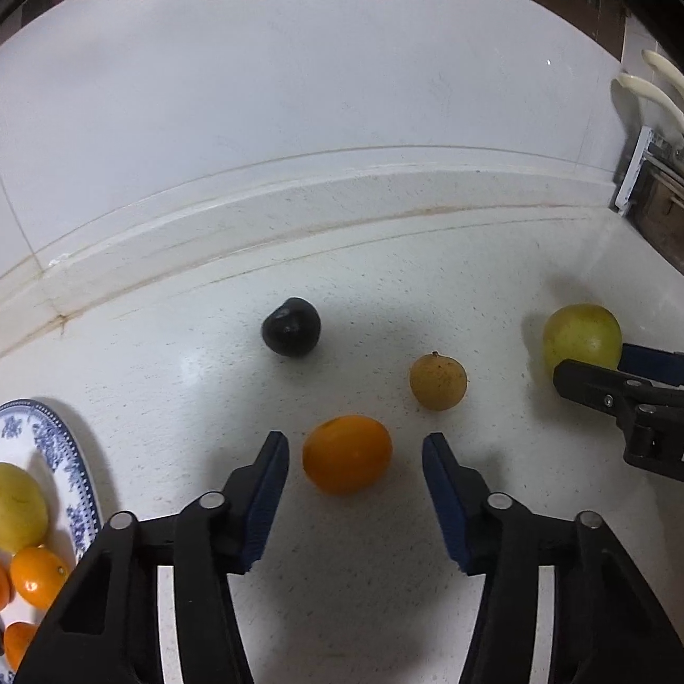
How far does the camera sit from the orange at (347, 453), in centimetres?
11.0 cm
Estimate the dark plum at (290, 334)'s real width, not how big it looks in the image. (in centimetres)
2.9 cm
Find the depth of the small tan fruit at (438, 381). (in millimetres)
135 mm
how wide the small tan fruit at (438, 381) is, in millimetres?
25 mm
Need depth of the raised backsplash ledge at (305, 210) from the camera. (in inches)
8.8 in
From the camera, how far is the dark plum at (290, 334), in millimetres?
152 mm
